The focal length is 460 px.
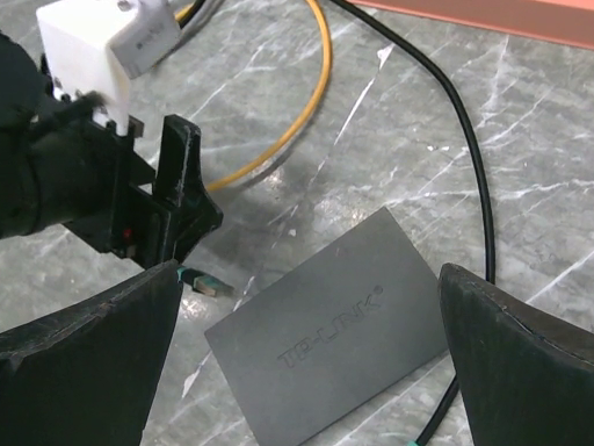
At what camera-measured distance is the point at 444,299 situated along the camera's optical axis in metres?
0.143

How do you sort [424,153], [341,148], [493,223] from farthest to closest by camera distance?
[341,148]
[424,153]
[493,223]

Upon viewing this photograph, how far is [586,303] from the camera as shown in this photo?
0.913 ft

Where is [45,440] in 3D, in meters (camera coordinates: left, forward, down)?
(0.045, 0.083, 0.039)

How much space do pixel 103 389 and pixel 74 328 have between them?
0.019m

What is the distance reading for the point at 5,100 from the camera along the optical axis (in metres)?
0.168

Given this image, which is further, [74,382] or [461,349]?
[461,349]

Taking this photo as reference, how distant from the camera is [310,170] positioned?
0.362 meters

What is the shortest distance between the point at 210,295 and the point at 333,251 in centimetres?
11.3

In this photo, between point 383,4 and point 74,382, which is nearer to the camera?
point 74,382

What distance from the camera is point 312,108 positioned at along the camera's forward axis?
0.370m

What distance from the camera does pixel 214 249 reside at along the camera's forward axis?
0.374 metres

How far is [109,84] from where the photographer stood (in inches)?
8.93

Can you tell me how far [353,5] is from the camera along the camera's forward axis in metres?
0.375

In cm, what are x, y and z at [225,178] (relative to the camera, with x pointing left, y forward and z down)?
(5.8, 38.0, -3.7)

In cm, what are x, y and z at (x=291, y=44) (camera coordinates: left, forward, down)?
(0.4, 39.4, -15.4)

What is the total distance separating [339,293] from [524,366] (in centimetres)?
22.4

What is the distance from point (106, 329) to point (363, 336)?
0.217m

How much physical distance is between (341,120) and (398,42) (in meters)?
0.074

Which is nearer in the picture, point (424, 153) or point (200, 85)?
point (424, 153)

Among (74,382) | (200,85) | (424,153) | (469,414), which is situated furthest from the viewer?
(200,85)

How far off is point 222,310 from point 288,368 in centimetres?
8.0

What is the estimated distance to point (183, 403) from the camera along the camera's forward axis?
354 millimetres
